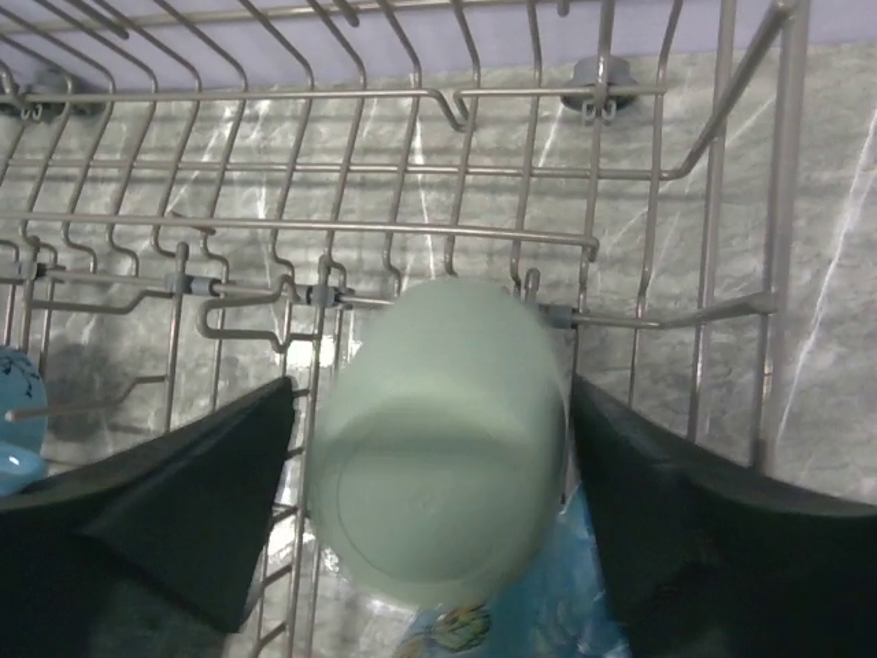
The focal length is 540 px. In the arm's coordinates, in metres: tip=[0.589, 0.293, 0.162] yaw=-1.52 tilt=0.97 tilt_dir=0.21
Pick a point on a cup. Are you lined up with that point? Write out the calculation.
Cup: at (436, 455)
Spot straight below the gripper: (429, 393)
Gap right in the picture ~ 0.008 m
Gap up in the picture ~ -0.012 m
Picture right, in the arm's axes = (cos(yaw), sin(yaw)) = (cos(-1.52), sin(-1.52)) = (0.051, -0.999)
Picture up, in the arm's axes = (-sin(yaw), cos(yaw)) = (0.999, 0.051)
Move = gap right * picture right + gap up * picture up = 0.008 * (0.051, -0.999) + (-0.012) * (0.999, 0.051) = (-0.012, -0.009) m
New position = tip + move = (0.589, 0.293) + (-0.012, -0.009) = (0.577, 0.284) m
Length of the move = sqrt((-0.012)**2 + (-0.009)**2) = 0.015 m
Lined up (within 0.02 m)? 0.015 < 0.02, so yes
